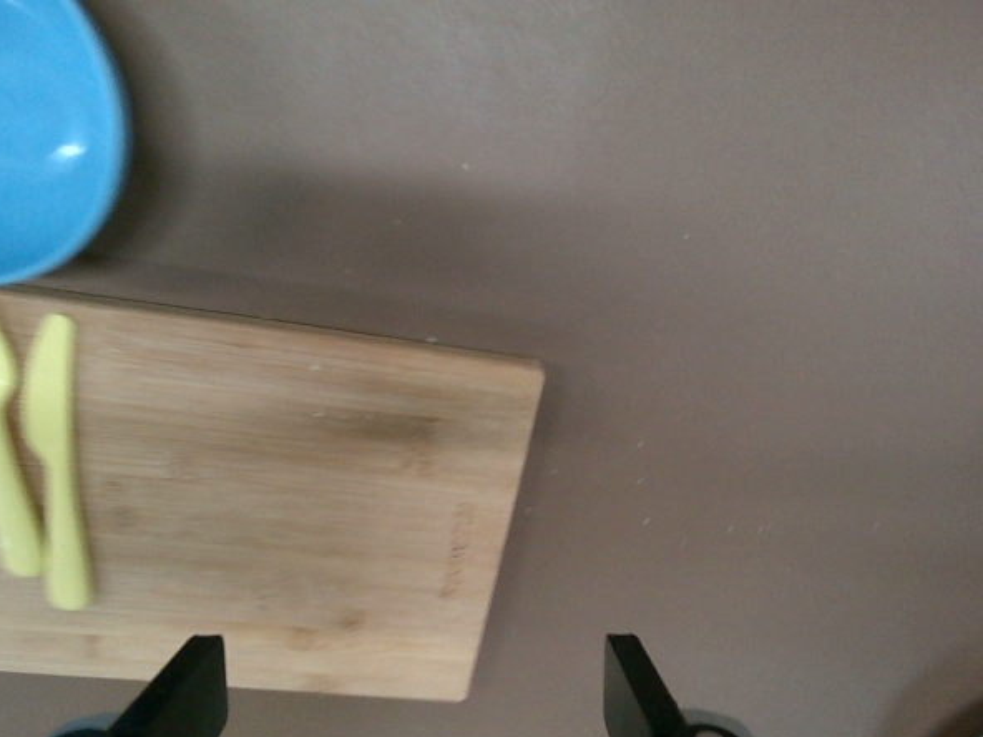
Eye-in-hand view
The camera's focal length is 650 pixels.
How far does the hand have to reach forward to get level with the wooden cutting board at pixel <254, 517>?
18.6 cm.

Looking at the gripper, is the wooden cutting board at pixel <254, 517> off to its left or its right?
Left.

